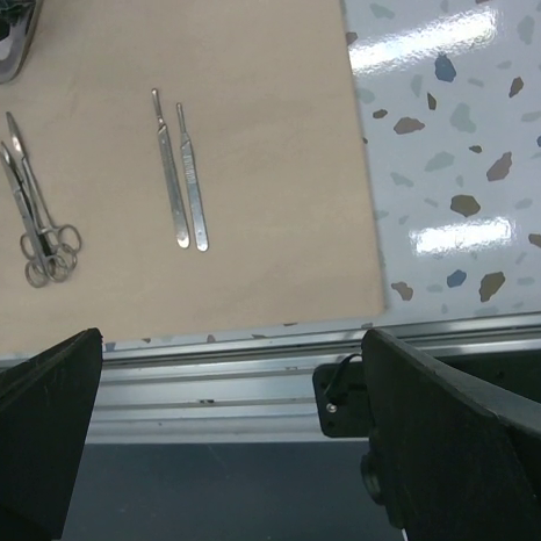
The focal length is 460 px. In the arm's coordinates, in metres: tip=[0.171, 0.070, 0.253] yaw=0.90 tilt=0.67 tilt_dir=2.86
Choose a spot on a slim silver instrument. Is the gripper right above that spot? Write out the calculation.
Slim silver instrument: at (163, 134)
Going straight down, the gripper lands at: (319, 231)
Gap right in the image ≈ -0.134 m
Gap up in the image ≈ 0.079 m
Image right, in the arm's axes = (cos(yaw), sin(yaw)) = (cos(0.90), sin(0.90)) = (0.622, 0.783)
Image up, in the arm's axes = (-sin(yaw), cos(yaw)) = (-0.783, 0.622)
Move = gap right × image right + gap up × image up = -0.134 × (0.622, 0.783) + 0.079 × (-0.783, 0.622) = (-0.145, -0.056) m
New position = tip + move = (0.171, 0.070) + (-0.145, -0.056) = (0.026, 0.014) m
Length of the move = √((-0.145)² + (-0.056)²) = 0.155 m
Lined up (within 0.02 m)? 0.155 ≥ 0.02, so no
